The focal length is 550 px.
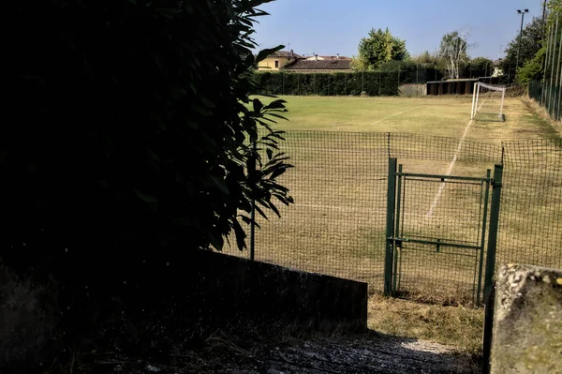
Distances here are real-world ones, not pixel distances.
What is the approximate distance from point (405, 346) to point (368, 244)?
4.88 metres

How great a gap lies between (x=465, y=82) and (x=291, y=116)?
36525 mm

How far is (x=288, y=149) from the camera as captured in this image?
68.5ft

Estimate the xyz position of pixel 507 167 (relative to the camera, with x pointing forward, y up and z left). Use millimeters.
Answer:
(16766, 602, -6924)

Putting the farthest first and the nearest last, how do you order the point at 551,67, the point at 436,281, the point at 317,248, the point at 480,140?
the point at 551,67, the point at 480,140, the point at 317,248, the point at 436,281

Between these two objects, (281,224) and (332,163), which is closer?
(281,224)

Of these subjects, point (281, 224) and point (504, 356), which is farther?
point (281, 224)

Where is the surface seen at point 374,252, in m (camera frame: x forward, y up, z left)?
(9.73, -1.17, -1.66)

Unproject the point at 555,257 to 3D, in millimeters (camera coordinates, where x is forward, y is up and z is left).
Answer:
(9250, -1186, -4643)

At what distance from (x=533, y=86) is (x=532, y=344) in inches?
2268

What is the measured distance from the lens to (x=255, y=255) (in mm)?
9578

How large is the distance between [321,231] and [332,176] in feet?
18.1

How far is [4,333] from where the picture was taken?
255cm

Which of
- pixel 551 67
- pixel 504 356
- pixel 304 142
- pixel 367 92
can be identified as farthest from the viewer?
pixel 367 92

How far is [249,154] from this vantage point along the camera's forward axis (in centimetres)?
366

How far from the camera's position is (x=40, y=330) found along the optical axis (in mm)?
2709

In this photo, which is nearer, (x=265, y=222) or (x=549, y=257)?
(x=549, y=257)

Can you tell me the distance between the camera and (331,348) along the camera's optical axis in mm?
4293

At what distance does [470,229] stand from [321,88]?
63.5m

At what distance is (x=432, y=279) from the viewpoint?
8492 mm

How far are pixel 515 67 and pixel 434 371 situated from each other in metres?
84.8

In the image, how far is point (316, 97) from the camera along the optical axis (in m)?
67.9

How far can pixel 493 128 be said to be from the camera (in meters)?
31.7
